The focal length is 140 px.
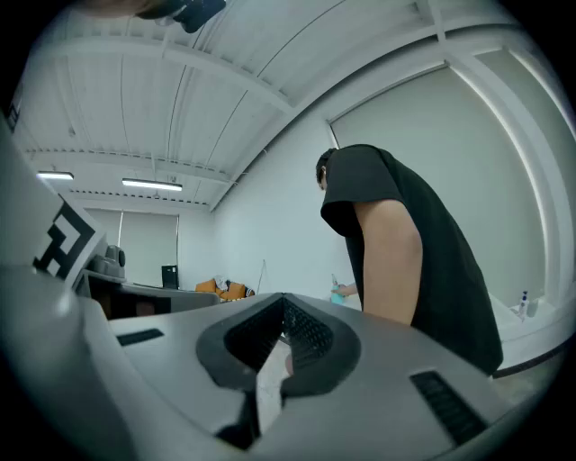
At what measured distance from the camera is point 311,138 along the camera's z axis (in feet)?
4.275

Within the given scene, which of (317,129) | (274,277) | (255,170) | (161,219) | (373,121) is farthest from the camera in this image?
(161,219)

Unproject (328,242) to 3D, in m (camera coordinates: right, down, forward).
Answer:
(0.347, 0.119, 1.111)

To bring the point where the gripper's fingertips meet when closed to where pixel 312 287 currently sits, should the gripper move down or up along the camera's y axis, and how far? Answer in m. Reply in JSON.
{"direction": "down", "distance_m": 0.499}

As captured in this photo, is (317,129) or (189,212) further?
(189,212)

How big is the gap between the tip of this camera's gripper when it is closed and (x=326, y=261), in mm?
1088

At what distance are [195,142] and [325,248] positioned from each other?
7.637 feet

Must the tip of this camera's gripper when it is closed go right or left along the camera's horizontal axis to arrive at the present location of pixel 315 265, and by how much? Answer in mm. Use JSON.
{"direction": "right", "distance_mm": 259}

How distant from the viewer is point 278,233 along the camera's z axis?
1603 mm

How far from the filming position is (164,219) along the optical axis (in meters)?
3.040

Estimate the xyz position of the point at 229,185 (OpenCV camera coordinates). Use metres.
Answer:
(-1.235, -0.917, 2.673)

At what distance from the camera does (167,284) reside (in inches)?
95.76

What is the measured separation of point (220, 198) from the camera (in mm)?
3217

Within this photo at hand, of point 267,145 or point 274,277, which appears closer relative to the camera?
point 274,277

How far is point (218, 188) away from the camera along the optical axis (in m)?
3.070

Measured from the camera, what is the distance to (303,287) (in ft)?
4.176

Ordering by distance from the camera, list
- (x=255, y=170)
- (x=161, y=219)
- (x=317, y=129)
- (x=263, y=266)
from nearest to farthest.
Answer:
(x=317, y=129) < (x=263, y=266) < (x=255, y=170) < (x=161, y=219)

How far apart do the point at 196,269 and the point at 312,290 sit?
3374 millimetres

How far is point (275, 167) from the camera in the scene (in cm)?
174.0

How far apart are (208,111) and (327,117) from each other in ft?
4.723

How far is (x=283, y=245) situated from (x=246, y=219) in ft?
3.441

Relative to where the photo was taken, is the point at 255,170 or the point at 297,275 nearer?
the point at 297,275

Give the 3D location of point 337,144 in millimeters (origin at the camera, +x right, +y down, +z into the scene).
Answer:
(534, -892, 1265)

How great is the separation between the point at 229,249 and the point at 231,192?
1.288 metres

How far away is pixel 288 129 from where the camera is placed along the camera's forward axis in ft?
5.275

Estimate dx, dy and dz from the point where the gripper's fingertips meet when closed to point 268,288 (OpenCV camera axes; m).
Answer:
(-0.242, 0.737, 1.586)

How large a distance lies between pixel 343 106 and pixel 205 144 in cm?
197.0
